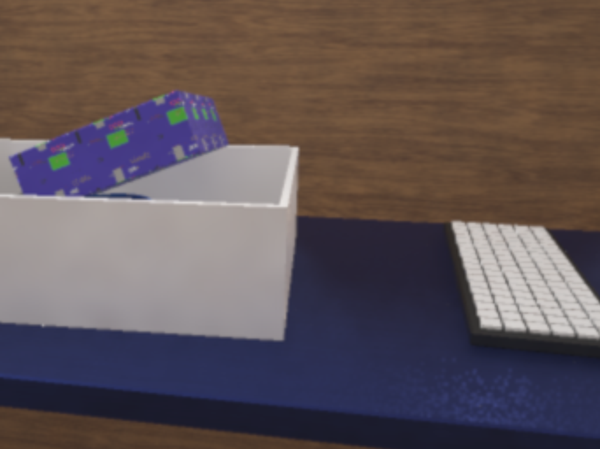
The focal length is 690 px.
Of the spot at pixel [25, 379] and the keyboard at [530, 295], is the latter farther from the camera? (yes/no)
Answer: Yes
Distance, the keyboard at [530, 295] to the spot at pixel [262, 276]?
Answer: 27.1 cm
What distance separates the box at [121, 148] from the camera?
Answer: 60.6 cm
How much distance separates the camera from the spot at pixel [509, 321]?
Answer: 62.9 cm
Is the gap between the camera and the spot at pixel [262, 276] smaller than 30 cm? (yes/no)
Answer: No
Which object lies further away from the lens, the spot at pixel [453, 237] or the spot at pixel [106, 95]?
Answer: The spot at pixel [106, 95]
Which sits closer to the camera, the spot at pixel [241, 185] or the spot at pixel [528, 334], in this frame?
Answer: The spot at pixel [528, 334]
